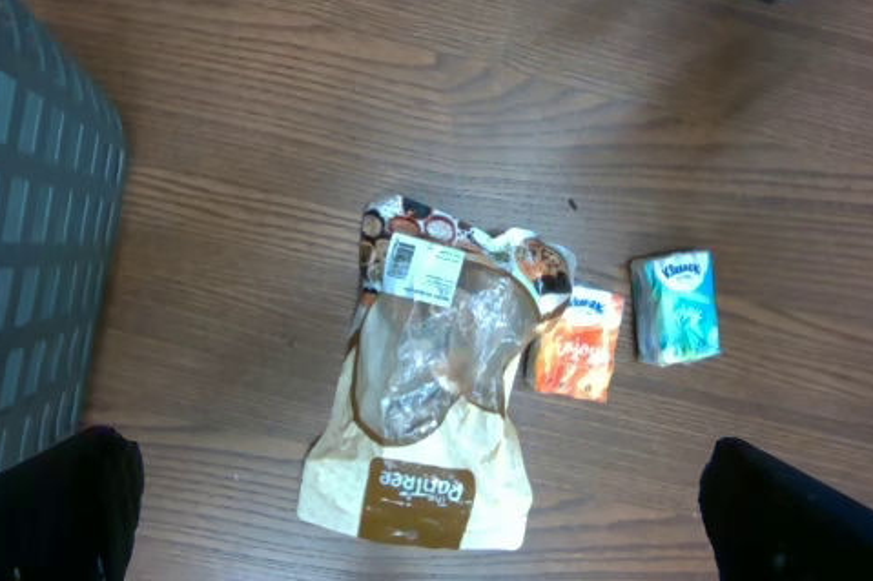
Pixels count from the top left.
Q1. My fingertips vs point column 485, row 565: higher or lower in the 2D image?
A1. Higher.

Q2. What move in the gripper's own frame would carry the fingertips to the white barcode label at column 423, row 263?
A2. 0.4 centimeters right; 9.9 centimeters down; 26.7 centimeters forward.

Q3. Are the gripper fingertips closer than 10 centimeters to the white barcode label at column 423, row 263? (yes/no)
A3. no

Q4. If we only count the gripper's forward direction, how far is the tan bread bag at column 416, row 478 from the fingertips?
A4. 20.3 centimeters forward.

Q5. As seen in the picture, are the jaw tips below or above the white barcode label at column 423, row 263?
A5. Below.

